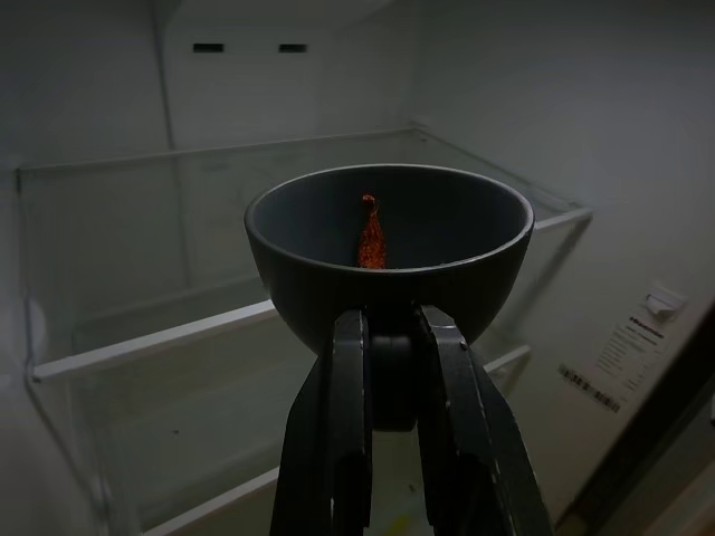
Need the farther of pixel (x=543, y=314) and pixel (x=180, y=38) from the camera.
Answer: Pixel (x=543, y=314)
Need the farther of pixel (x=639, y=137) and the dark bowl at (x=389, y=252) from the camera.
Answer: Pixel (x=639, y=137)
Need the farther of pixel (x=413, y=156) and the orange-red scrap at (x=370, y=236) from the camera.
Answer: Pixel (x=413, y=156)
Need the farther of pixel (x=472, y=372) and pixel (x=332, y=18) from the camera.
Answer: Pixel (x=332, y=18)
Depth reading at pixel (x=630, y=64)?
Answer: 14.2 in
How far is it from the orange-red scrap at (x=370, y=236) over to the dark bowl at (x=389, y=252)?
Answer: 0.5 in
